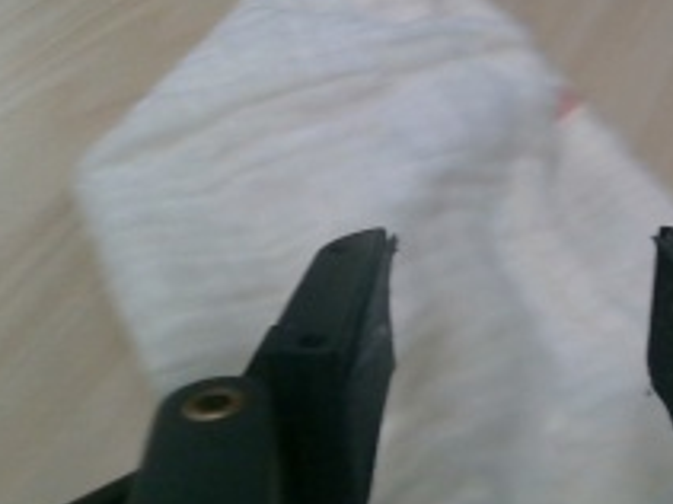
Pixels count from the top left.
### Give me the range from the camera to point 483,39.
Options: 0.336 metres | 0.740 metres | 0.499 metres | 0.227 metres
0.227 metres

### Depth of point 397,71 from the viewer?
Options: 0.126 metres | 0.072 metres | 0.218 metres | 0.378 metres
0.218 metres

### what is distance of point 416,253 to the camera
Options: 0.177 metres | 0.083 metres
0.177 metres

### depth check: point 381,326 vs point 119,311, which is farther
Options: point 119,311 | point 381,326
point 119,311

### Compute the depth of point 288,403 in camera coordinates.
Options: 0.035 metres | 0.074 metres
0.074 metres

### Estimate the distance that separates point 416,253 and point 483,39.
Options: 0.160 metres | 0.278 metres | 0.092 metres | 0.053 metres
0.092 metres

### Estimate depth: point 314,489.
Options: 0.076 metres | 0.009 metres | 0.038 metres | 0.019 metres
0.076 metres

